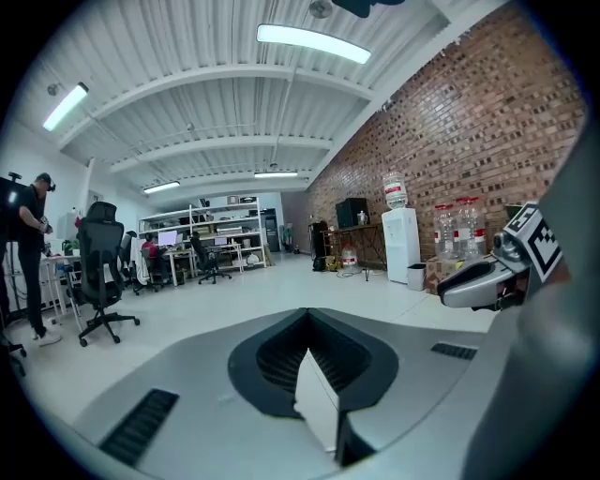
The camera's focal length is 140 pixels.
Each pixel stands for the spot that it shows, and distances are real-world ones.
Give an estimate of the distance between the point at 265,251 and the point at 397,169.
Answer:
About 371 centimetres
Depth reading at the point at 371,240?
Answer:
About 228 centimetres
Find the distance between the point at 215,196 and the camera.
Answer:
About 432 centimetres
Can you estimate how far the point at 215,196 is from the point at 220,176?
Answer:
About 85 centimetres
